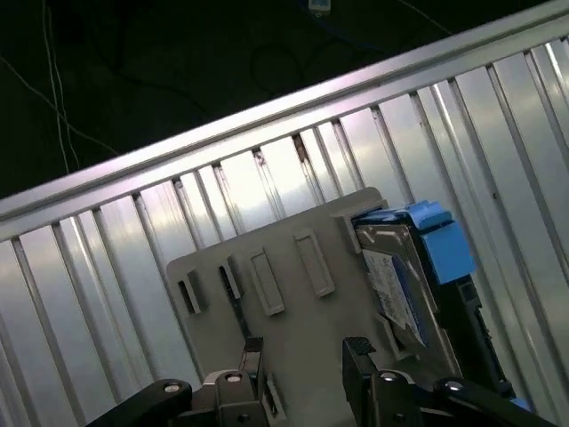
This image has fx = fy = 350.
Question: How far off is pixel (36, 358) from whoever took this picture? Reply in plain English.
Answer: Roughly 32.3 cm from the viewpoint.

Question: Next, the distance between pixel (94, 301) and pixel (506, 55). Reply in plain English.
Answer: Straight line: 45.6 cm.

Question: Estimate the camera's range to pixel (228, 281). Reply in plain English.
Answer: It's roughly 30.0 cm from the lens.

